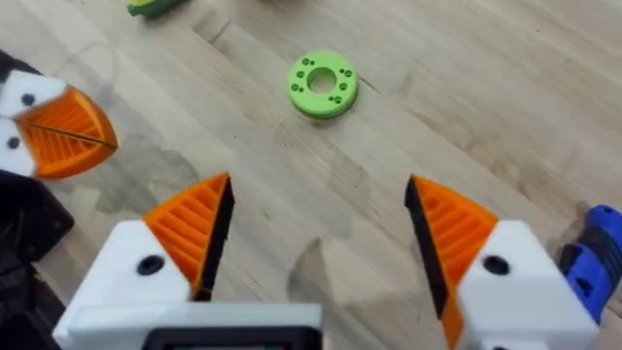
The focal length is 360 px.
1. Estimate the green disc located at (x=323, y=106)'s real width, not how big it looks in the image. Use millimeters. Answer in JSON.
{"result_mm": 88}
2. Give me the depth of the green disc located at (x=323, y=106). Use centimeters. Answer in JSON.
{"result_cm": 43.6}
